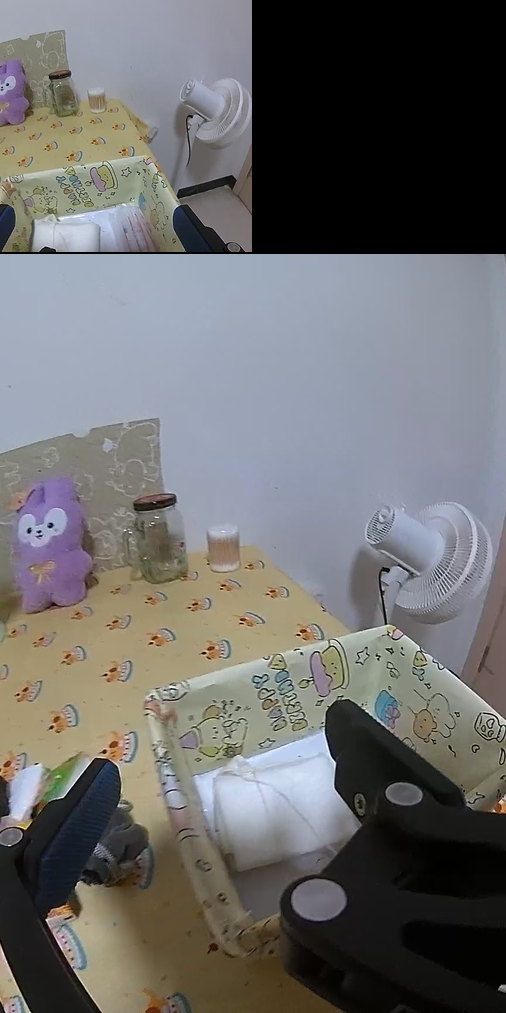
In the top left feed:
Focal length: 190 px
Operator: Do you think the printed storage box near 82,186 or the table near 45,161 is closer to the camera?
Robot: the printed storage box
Operator: Please tell me whether pixel 208,102 or pixel 148,246 is farther from the camera.
Robot: pixel 208,102
Operator: Report the point-to-point distance between the printed storage box near 82,186 and pixel 91,94.
Robot: 39.8 cm
